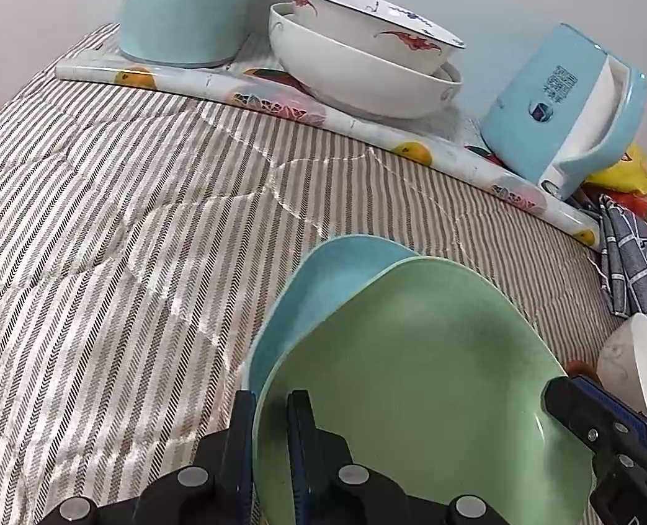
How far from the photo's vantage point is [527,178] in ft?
1.269

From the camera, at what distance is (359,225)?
26.2 cm

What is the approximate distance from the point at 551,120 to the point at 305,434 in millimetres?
411

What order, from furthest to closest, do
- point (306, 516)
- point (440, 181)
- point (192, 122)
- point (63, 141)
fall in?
point (440, 181)
point (192, 122)
point (63, 141)
point (306, 516)

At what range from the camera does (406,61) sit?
283 millimetres

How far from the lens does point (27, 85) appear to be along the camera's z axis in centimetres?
24.8

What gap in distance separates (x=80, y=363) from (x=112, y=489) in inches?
2.43

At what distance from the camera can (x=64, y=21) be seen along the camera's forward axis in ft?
1.159

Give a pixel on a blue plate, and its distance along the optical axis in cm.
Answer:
(325, 284), 19.6 cm

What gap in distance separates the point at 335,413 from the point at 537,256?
0.293m

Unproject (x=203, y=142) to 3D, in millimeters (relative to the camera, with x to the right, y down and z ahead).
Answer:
(-85, -90, 262)

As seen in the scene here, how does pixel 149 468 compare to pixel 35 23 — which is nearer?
pixel 149 468

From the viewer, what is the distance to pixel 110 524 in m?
0.055

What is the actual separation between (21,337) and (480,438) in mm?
226

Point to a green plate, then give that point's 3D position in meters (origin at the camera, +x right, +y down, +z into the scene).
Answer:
(425, 390), at (0.044, 0.053, 0.152)

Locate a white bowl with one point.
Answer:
[642,371]

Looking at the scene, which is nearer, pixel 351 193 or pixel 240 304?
pixel 240 304

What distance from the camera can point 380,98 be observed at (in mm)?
293

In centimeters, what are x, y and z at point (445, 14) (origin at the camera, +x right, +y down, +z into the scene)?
(16.2, -31.0, 38.5)

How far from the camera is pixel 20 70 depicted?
0.392 meters
